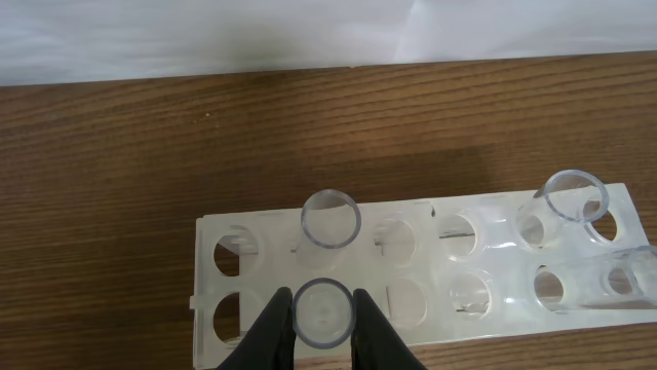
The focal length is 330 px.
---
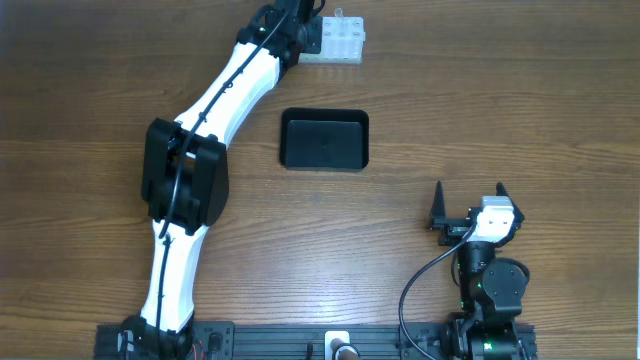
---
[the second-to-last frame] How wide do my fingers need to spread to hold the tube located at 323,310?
15 millimeters
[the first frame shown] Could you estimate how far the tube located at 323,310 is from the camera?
83 millimeters
